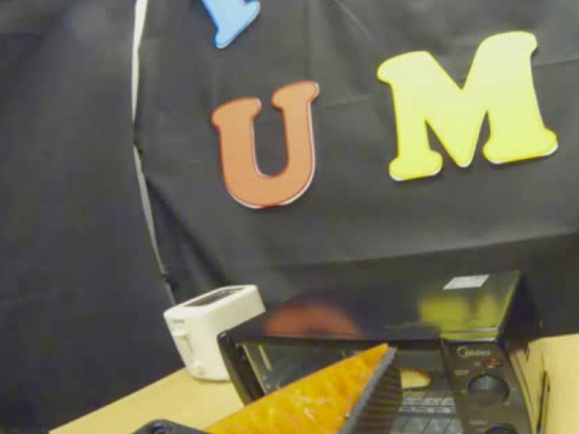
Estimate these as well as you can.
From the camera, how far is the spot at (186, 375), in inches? 33 inches.
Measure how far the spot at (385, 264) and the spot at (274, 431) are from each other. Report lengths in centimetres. 83 centimetres.
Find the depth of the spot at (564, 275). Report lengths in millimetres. 704 millimetres.
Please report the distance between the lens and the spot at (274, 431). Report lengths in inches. 4 inches.
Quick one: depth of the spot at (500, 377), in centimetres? 32 centimetres.
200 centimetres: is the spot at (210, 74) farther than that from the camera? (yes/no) No.
